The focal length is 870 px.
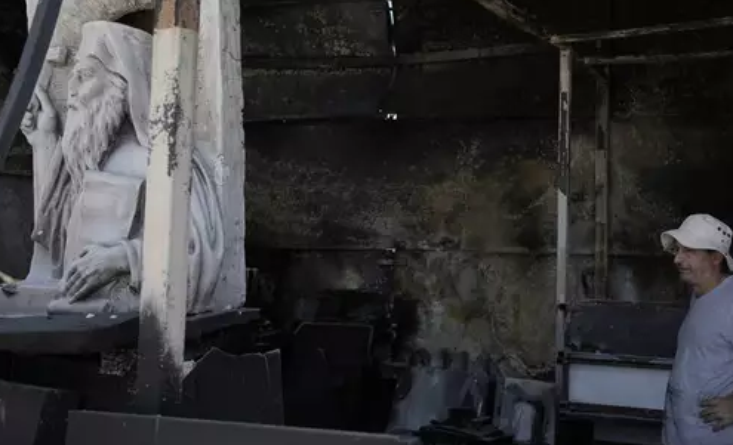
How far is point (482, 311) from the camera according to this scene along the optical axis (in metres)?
5.86

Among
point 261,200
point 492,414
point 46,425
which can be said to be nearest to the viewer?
point 46,425

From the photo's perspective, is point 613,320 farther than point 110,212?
Yes

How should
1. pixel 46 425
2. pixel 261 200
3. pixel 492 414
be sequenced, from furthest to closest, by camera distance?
pixel 261 200
pixel 492 414
pixel 46 425

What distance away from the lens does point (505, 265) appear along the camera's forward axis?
5.79 m

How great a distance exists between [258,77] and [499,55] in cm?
188

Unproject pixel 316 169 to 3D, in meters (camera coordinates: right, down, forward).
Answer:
(-0.37, -0.39, 6.39)

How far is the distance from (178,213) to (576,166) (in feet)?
12.8

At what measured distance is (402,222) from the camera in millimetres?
6120

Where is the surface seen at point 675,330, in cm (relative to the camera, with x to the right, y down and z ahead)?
(146, 51, 403)

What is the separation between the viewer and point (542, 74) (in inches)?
222

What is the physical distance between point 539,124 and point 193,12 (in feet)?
12.8

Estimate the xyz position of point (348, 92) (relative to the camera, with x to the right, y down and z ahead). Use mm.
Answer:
(-127, -937, 6258)

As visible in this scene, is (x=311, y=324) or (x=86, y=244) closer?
(x=86, y=244)

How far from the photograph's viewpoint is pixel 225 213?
9.59 feet

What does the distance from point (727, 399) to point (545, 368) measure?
2.91 metres

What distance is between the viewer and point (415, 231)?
6.07 m

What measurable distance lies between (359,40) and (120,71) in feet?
11.2

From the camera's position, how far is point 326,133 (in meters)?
6.37

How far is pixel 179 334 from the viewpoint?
209 cm

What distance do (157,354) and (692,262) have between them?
184 cm

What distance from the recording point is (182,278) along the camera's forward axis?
2.10 metres

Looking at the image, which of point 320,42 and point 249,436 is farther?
point 320,42
